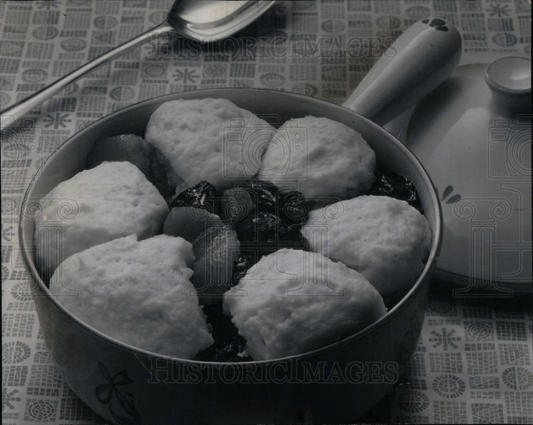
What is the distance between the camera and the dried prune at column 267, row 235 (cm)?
57.8 cm
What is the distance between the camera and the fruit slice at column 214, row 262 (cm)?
56.3 cm
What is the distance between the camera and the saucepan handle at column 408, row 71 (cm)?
72.1 cm
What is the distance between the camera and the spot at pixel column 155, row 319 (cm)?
53.8 cm
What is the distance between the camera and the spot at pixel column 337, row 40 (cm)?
85.7 cm
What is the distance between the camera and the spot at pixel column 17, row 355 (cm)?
64.7 cm
